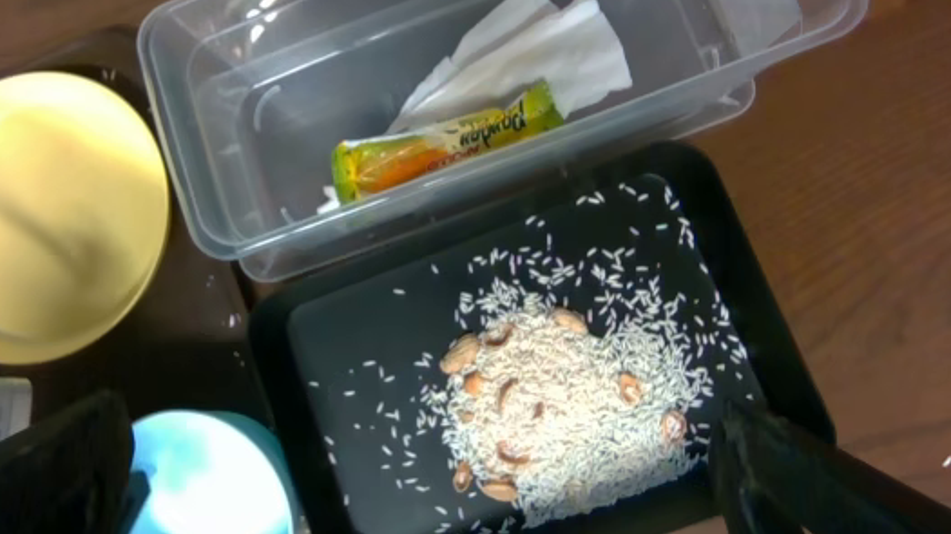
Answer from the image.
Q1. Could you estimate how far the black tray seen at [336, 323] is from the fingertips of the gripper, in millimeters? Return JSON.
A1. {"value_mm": 266}

